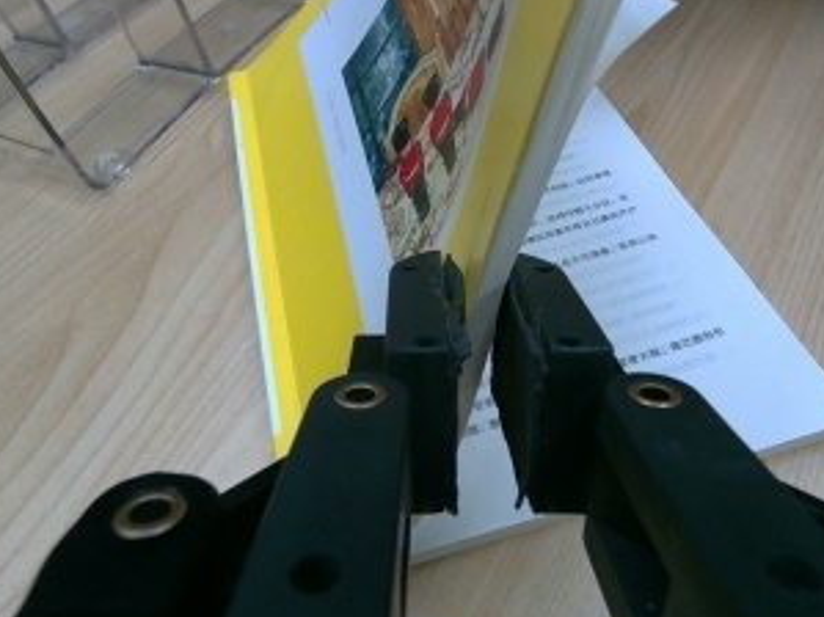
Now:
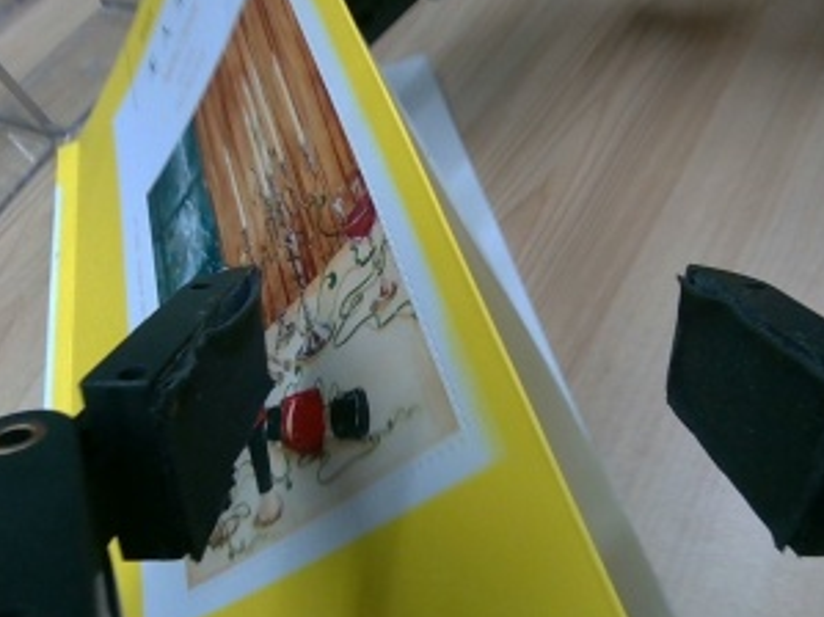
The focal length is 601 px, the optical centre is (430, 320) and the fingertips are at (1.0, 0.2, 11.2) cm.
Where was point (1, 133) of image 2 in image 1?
[156, 78]
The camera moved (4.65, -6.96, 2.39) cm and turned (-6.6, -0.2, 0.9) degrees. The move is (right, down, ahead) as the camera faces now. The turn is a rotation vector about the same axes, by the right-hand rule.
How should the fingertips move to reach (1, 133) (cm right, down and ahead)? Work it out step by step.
Match in image 1: (156, 78)
Lens distortion: small
With the camera's turn undone = (156, 78) rotated by (6.6, 0.2, -0.9) degrees = (139, -2)
Shift in x = 139 − 1 = 138 px
Pixels from centre = 139 − 430 = -291 px
Depth = (focal length × move right − pixels from centre × move ahead) / shift = (601 × 4.65 − (-291) × 2.39) / 138 = (2794.65 − (-695.49)) / 138 = 3490.14 / 138 = 25.3 cm
Right of the camera ≈ -18.3 cm
Down from the camera ≈ -7.9 cm
From the fingertips = (right, down, depth) − fingertips = (-18.3, -7.9, 25.3) − (1.0, 0.2, 11.2) = (-19.3, -8.1, 14.1) cm
Between the fingers? no
